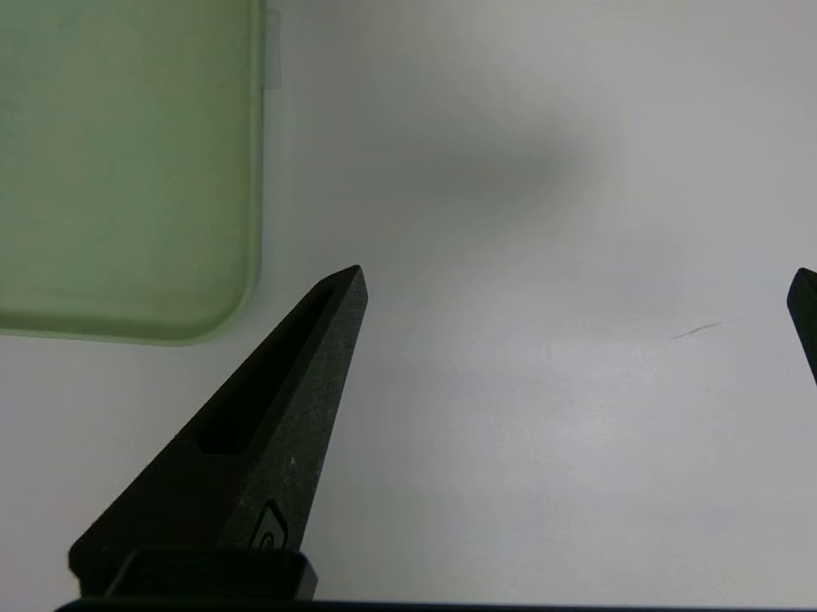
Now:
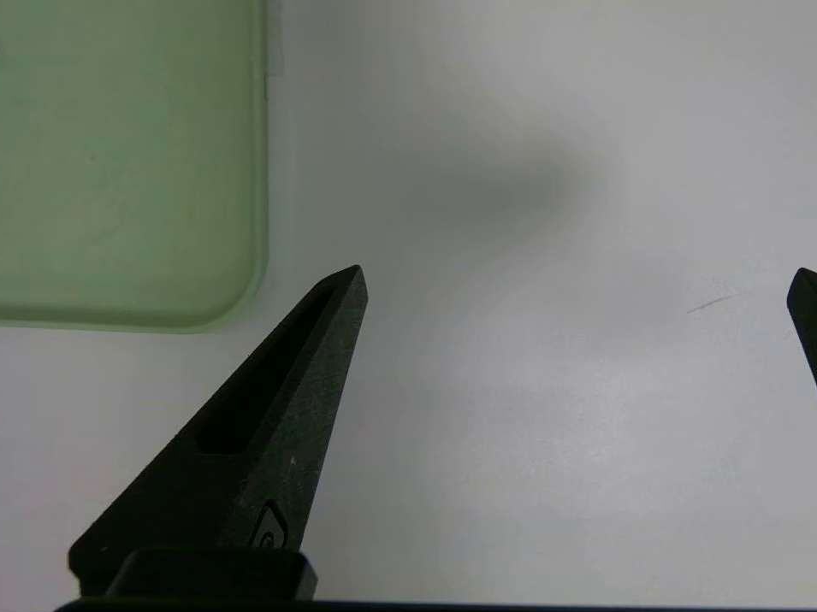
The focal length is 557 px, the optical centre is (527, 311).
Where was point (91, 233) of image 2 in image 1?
[80, 240]
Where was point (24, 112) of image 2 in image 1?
[12, 115]
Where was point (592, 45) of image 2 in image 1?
[592, 70]
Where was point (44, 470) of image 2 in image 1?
[27, 475]
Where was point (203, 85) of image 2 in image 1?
[198, 95]
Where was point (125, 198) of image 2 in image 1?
[115, 206]
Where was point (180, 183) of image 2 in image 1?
[173, 193]
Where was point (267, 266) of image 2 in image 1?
[259, 278]
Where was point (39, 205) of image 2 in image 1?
[27, 210]
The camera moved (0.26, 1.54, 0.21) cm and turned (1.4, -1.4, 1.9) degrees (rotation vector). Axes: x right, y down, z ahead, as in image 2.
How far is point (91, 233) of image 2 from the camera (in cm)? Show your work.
Match in image 1: (80, 240)
Lens distortion: small
Without the rotation = (80, 240) rotated by (-1.4, 1.4, -1.9) degrees = (101, 269)
Disparity in y = 269 - 233 = 36 px
Pixels from centre = 269 - 311 = -42 px
Depth = (focal length × move down - pixels from centre × move ahead) / disparity = (557 × 1.54 - (-42) × 0.21) / 36 = (857.78 - (-8.82)) / 36 = 866.6 / 36 = 24.1 cm
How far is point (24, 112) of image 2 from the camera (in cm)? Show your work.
Match in image 1: (12, 115)
Lens distortion: small
Without the rotation = (12, 115) rotated by (-1.4, 1.4, -1.9) degrees = (35, 151)
Disparity in y = 151 - 112 = 39 px
Pixels from centre = 151 - 311 = -160 px
Depth = (focal length × move down - pixels from centre × move ahead) / disparity = (557 × 1.54 - (-160) × 0.21) / 39 = (857.78 - (-33.6)) / 39 = 891.38 / 39 = 22.9 cm
